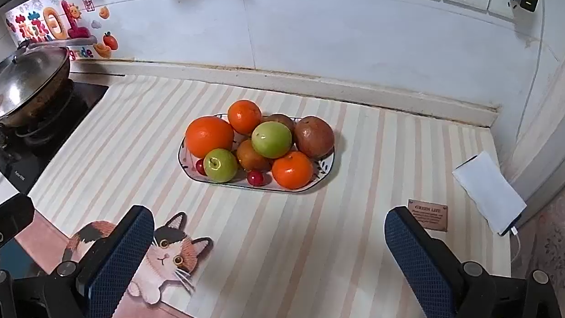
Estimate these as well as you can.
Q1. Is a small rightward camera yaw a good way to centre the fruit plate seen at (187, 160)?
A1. no

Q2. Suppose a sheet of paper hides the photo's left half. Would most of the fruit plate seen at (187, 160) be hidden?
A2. yes

